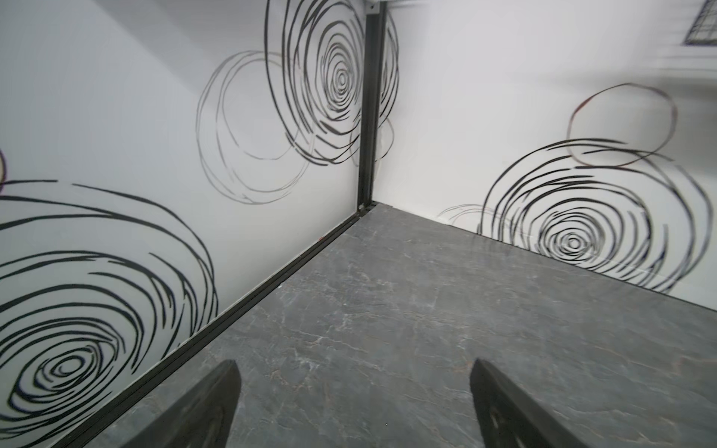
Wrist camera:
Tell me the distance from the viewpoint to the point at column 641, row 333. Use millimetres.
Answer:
330 mm.
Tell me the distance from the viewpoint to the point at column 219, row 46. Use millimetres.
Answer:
276 mm.
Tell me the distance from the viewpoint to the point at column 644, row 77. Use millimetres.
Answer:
359 mm.
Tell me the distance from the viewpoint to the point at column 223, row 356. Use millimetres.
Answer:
272 mm.
